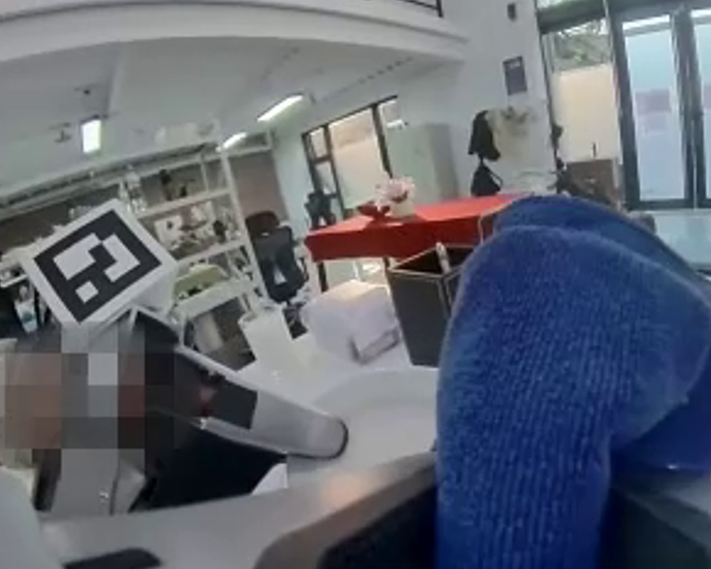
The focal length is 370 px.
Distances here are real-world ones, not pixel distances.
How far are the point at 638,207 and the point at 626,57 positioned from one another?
1772mm

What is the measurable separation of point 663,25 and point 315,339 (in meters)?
4.558

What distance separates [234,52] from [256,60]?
46.8cm

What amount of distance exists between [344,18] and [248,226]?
219.2 cm

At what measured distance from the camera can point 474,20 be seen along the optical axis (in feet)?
13.098

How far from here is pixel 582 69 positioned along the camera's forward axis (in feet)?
10.911

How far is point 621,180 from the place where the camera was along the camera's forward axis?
10.867ft

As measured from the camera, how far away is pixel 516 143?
3.946m

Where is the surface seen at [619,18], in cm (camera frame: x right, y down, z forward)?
(255.1, -301.8, 277.1)

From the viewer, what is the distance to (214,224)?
3.189 metres

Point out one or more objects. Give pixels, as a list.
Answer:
- blue cloth (572,359)

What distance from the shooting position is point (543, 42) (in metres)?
3.526

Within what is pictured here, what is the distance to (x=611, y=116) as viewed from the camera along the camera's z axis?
10.544 feet

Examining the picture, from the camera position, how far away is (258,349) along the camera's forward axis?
50.3cm

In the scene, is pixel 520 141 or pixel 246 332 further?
pixel 520 141

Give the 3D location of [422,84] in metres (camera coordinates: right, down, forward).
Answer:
(0.782, -2.861, 4.953)

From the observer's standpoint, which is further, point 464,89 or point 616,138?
point 464,89

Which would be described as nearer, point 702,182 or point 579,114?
point 702,182
